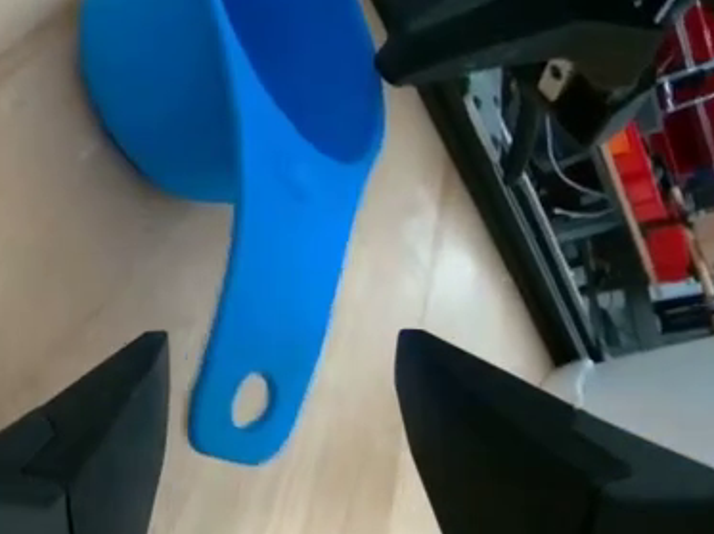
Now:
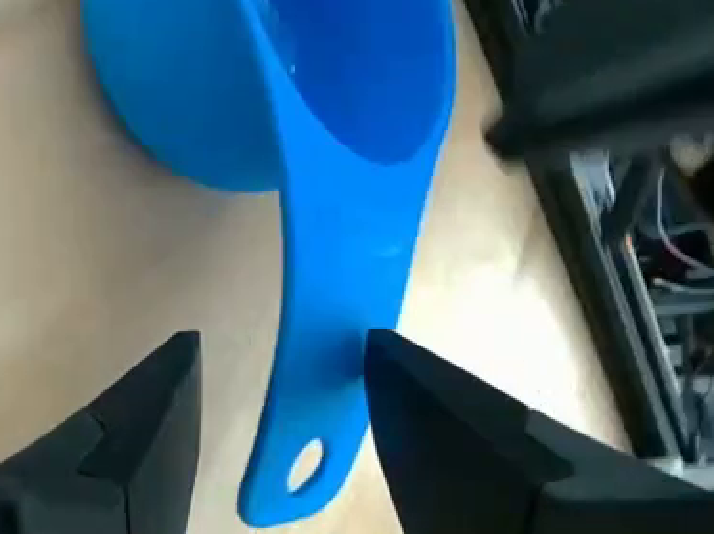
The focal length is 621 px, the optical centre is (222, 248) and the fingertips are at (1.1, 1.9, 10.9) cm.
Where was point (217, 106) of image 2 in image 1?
[195, 111]
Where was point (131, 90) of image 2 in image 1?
[121, 107]
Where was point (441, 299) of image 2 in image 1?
[376, 256]
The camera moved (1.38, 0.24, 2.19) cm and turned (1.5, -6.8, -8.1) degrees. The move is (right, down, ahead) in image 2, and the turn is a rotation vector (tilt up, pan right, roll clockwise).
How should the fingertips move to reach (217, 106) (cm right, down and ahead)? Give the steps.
Match in image 1: (195, 111)
Lens distortion: small
With the camera's turn undone = (195, 111) rotated by (-1.5, 6.8, 8.1) degrees = (287, 130)
Shift in x = 287 - 217 = 70 px
Pixels from centre = 287 - 222 = 65 px
Depth = (focal length * move right - pixels from centre * move ahead) / shift = (621 * 1.38 - 65 * 2.19) / 70 = (856.98 - 142.35) / 70 = 714.63 / 70 = 10.2 cm
Right of the camera = (x - centre x) * depth / focal length = (217 - 222) * 10.2 / 621 = -0.1 cm
Down from the camera = (y - centre y) * depth / focal length = (106 - 248) * 10.2 / 621 = -2.3 cm
Offset = (right, down, depth) - fingertips = (-0.1, -2.3, 10.2) - (1.1, 1.9, 10.9) = (-1.2, -4.2, -0.7) cm
Between the fingers? no
